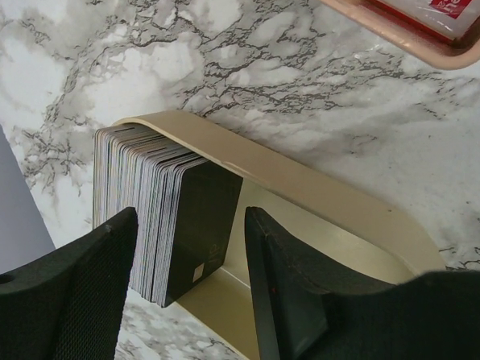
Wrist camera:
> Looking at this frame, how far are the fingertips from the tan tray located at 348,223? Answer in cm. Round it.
6 cm
